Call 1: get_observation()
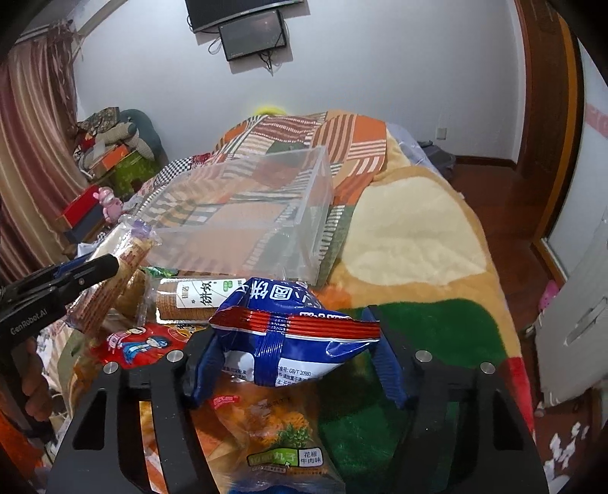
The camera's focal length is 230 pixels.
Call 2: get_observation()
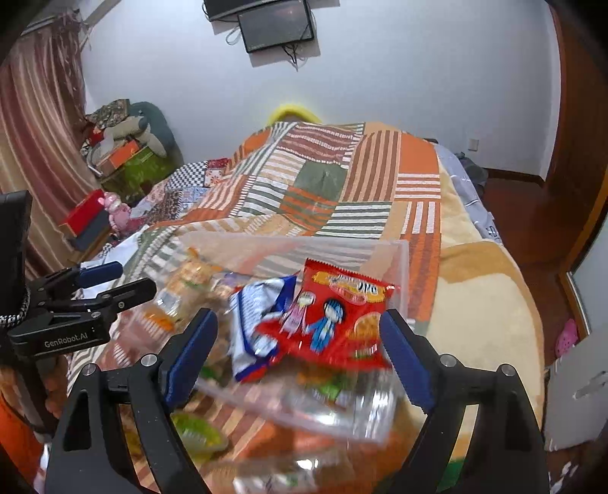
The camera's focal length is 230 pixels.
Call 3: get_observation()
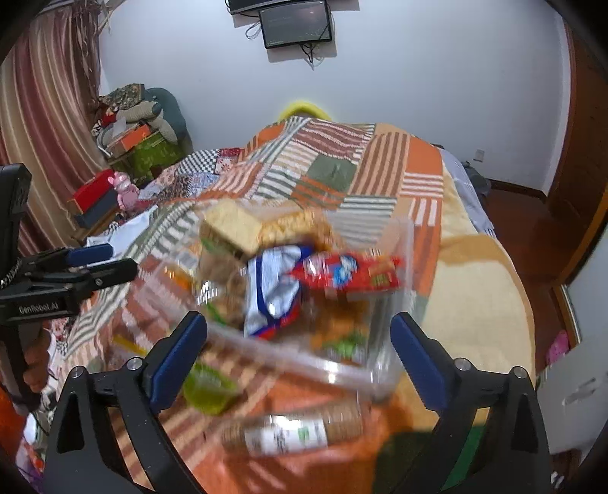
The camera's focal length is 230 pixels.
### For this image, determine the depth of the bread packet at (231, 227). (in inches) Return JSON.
{"result_in": 10.0}

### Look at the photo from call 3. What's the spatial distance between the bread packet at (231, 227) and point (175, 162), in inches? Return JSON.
{"result_in": 64.6}

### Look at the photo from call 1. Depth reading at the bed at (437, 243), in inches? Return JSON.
{"result_in": 9.0}

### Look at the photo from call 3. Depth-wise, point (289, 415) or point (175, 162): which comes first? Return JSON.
{"result": "point (289, 415)"}

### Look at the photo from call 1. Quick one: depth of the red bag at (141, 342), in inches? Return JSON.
{"result_in": 5.0}

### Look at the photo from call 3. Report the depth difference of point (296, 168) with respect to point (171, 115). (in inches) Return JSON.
{"result_in": -29.7}

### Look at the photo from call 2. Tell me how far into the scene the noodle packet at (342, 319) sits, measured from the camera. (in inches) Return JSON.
{"result_in": 6.4}

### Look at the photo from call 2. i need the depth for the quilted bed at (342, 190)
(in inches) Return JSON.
{"result_in": 20.6}

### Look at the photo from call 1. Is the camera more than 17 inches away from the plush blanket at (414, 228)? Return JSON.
{"result": false}

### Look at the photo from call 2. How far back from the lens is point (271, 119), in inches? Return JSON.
{"result_in": 51.7}

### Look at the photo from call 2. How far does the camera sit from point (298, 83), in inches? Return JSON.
{"result_in": 45.1}

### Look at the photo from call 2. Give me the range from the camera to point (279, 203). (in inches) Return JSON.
{"result_in": 19.8}

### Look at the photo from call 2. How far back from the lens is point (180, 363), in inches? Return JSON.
{"result_in": 2.8}

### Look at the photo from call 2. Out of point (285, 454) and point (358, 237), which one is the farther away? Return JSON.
{"result": "point (358, 237)"}

